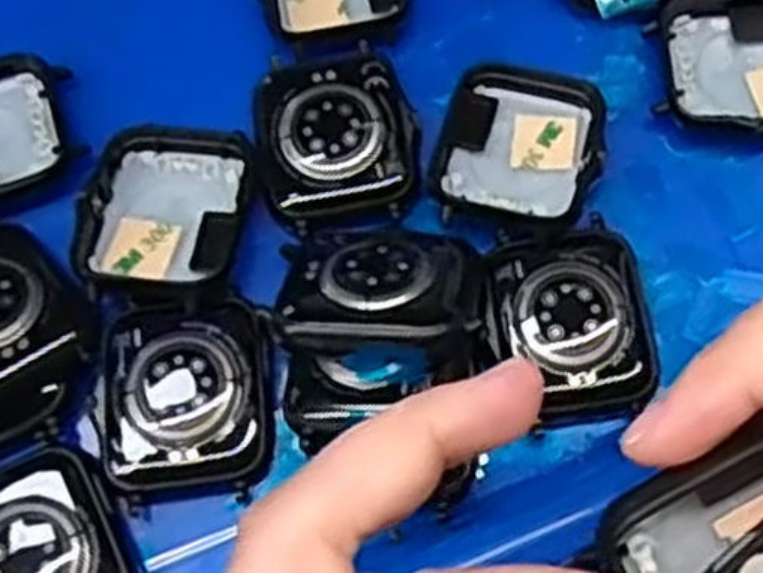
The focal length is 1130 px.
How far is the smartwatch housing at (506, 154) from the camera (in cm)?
27.1
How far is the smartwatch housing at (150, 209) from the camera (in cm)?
26.2
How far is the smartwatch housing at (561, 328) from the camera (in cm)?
25.4
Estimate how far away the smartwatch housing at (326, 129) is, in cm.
26.9
